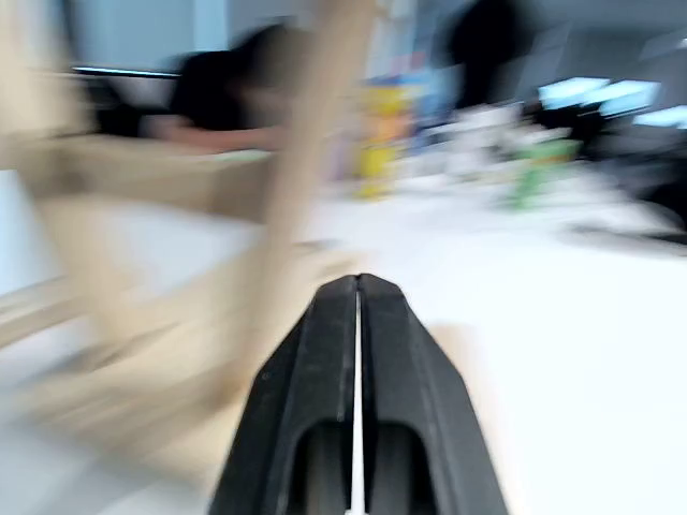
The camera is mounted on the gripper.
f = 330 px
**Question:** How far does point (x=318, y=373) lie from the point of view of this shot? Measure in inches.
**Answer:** 2.4 in.

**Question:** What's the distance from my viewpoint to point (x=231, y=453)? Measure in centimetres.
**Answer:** 5.4 cm.

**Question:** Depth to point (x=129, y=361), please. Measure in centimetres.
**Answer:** 21.1 cm.

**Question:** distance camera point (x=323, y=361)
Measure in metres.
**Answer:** 0.063 m.

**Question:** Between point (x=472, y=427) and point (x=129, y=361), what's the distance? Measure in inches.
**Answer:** 8.9 in.

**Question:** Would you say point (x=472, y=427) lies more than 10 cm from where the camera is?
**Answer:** No.

